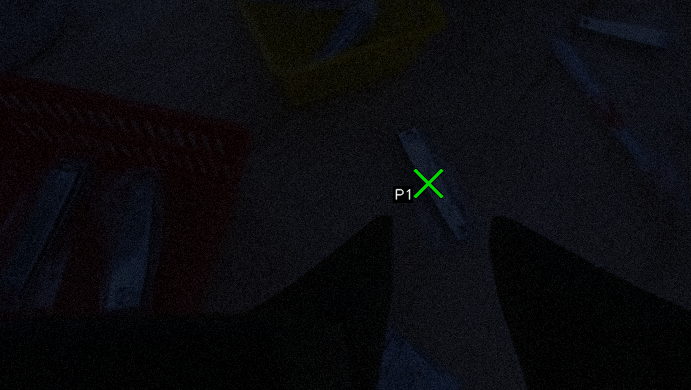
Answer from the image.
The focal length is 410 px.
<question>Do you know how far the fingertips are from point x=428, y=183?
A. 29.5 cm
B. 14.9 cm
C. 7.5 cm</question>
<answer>B</answer>
